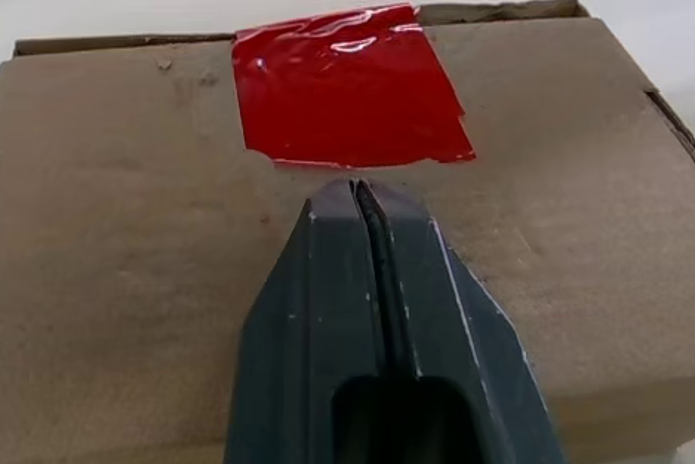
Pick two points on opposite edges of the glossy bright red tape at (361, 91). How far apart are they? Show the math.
Actual span ≈ 4.5 cm
Opposite edges: (241, 109), (447, 79)
Span in the image = √((447 - 241)² + (109 - 79)²) = 208 px
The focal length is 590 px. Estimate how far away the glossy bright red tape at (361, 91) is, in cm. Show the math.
Distance from the camera = focal length · actual span / span in the image = 590 · 4.5 / 208 = 12.8 cm
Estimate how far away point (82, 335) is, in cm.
8.9
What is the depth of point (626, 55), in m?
0.14
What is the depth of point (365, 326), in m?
0.06
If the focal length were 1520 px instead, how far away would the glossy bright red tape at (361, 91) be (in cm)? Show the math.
Distance from the camera = focal length · actual span / span in the image = 1520 · 4.5 / 208 = 32.9 cm
